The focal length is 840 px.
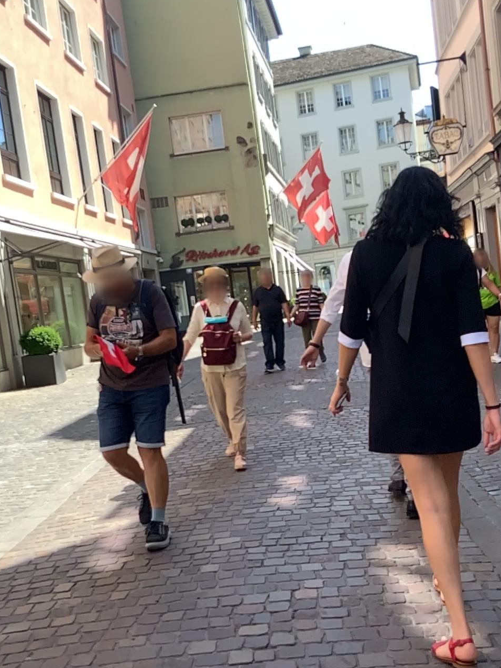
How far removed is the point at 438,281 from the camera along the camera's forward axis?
9.37 ft

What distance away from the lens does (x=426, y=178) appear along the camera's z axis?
2.91 m

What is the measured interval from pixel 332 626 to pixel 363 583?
1.46 ft

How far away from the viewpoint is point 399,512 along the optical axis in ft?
14.8

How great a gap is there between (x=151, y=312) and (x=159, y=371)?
0.33m

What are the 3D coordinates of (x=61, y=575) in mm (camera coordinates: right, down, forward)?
(-942, 1200, 4146)

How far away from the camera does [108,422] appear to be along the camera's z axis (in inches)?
175

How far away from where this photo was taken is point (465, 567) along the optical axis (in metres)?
3.61

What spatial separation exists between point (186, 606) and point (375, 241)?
5.63 ft

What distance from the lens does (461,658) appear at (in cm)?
267

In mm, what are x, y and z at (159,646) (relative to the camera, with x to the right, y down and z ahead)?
(-344, 1176, 3124)

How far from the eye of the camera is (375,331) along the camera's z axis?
292cm

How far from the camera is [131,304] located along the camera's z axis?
4.45 meters

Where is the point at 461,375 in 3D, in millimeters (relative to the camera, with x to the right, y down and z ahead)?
(725, 141, 2860)

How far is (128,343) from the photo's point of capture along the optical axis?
4347mm
